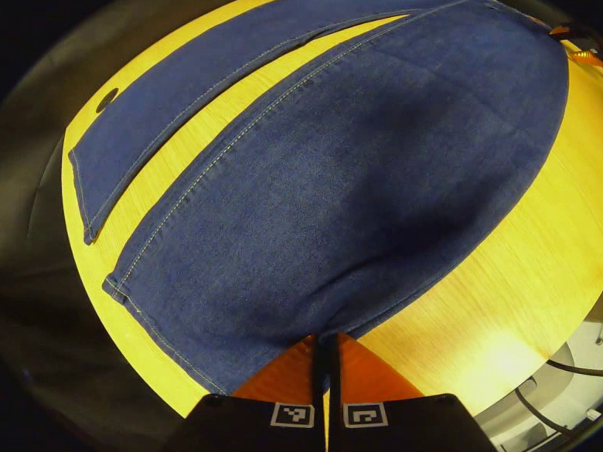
**Question:** dist the jeans at (x=330, y=188) to the table at (x=531, y=265)?
a. 0.126 metres
b. 0.028 metres
c. 0.270 metres
d. 0.059 metres
**Answer:** a

**Question:** At what distance from the camera does the jeans at (x=330, y=188) appear?
a. 0.262 metres
b. 0.127 metres
c. 0.541 metres
d. 0.061 metres
**Answer:** b

**Question:** Give me the depth of the table at (x=531, y=265).
a. 0.092 metres
b. 0.433 metres
c. 0.199 metres
**Answer:** a

**Question:** How far from the camera would you say the spot at (x=129, y=300) is?
a. 0.297 metres
b. 0.151 metres
c. 0.582 metres
d. 1.142 metres
**Answer:** b

**Question:** What's the depth of the spot at (x=443, y=252) in this frame?
a. 0.107 metres
b. 0.049 metres
c. 0.503 metres
d. 0.232 metres
**Answer:** a

**Question:** I want the one farther from the camera, the spot at (x=417, y=272) or the spot at (x=178, y=368).
a. the spot at (x=417, y=272)
b. the spot at (x=178, y=368)
**Answer:** b

**Question:** Measure the straight-line distance from the spot at (x=178, y=368) to the spot at (x=241, y=113).
a. 0.352 metres
b. 0.073 metres
c. 0.123 metres
d. 0.208 metres
**Answer:** d

**Question:** How do the spot at (x=155, y=175) and the spot at (x=384, y=110) compare, which is closer to the camera?
a. the spot at (x=155, y=175)
b. the spot at (x=384, y=110)
**Answer:** b

